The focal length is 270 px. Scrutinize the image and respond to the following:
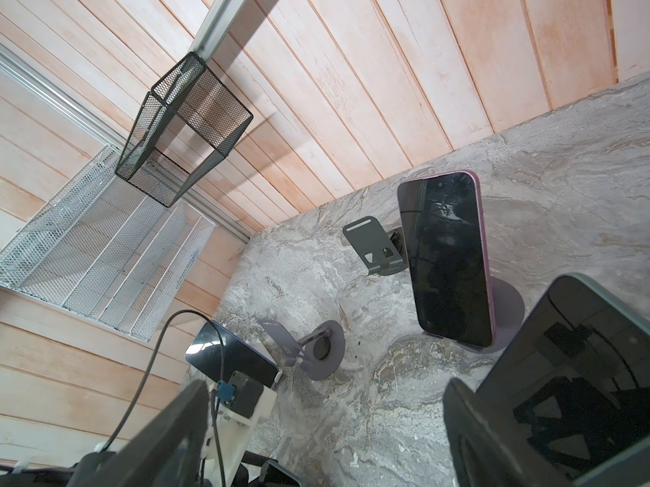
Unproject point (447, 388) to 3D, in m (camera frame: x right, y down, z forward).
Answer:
(0.042, 0.046, 0.093)

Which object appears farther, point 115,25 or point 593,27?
point 115,25

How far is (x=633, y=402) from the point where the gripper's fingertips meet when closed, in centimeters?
15.5

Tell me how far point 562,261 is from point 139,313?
81.4 cm

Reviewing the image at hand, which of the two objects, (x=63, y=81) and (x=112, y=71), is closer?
(x=112, y=71)

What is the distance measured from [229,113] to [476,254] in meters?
0.552

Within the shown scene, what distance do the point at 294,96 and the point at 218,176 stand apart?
0.376 m

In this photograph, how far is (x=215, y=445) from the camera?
0.261 meters

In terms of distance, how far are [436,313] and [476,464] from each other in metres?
0.197

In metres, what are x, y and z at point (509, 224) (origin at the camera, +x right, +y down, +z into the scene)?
(0.223, -0.022, 0.328)

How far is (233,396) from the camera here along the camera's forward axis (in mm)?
276

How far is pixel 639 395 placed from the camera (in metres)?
0.129

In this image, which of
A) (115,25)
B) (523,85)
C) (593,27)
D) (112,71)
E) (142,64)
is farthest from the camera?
(112,71)

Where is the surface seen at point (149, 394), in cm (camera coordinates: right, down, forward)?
(-46.4, 37.4, 72.7)

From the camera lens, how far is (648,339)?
0.125 m

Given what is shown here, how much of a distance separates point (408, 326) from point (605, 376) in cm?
21.4

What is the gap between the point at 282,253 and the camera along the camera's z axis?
702 millimetres

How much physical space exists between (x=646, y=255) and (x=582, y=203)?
0.241ft

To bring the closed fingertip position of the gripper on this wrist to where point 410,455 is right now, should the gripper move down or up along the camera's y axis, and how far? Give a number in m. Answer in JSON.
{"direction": "down", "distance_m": 0.149}

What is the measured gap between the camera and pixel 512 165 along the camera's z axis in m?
0.366

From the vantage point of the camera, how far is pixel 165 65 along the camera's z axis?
532 millimetres

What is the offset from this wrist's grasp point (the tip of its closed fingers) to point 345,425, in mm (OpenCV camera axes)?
(27, 161, 243)

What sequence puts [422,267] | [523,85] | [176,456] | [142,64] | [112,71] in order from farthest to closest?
[112,71]
[142,64]
[523,85]
[422,267]
[176,456]

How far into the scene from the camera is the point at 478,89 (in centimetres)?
39.5

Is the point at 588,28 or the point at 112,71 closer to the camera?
the point at 588,28

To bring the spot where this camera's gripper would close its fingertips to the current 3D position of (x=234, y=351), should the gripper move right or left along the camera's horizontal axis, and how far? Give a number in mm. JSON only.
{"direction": "left", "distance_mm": 148}

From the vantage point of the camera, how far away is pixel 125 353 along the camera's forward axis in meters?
0.701
